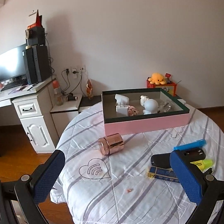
Operator: distance from camera to the pink box @ (146, 122)? In m, please. Answer in a sentence.
Robot: The pink box @ (146, 122) lies at roughly 0.357 meters from the camera.
Operator: How far back from the lens is the white charger @ (121, 109)? In m, please. Answer in a sentence.
Robot: From the viewpoint of this photo, the white charger @ (121, 109) is 0.406 meters away.
Operator: Where along the depth axis is the round quilt-covered table @ (119, 194), counting from the camera? In m, please. Tell me briefly.
Robot: The round quilt-covered table @ (119, 194) sits 0.199 meters from the camera.
Operator: the depth at the blue-and-yellow lighter @ (162, 173)? In m, please. Tell me briefly.
Robot: The depth of the blue-and-yellow lighter @ (162, 173) is 0.222 meters.
Operator: Which one is more in the foreground, the spot at pixel (78, 25) or the spot at pixel (151, 46)? Answer in a sentence.
Robot: Measured from the camera, the closer of the spot at pixel (78, 25) and the spot at pixel (151, 46) is the spot at pixel (78, 25).
Operator: What is the distance between the camera and the rose-gold tin @ (111, 147)? In m, please. Answer in a sentence.
Robot: From the viewpoint of this photo, the rose-gold tin @ (111, 147) is 0.285 meters away.
